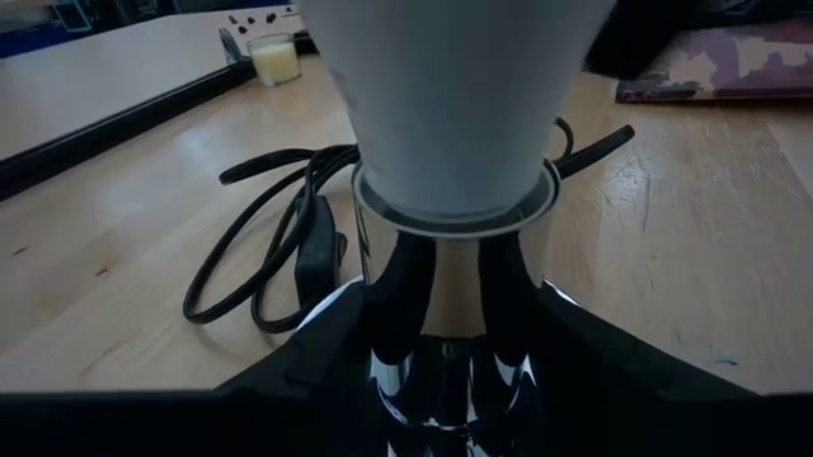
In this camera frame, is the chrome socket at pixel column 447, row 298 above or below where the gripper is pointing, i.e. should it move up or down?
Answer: up
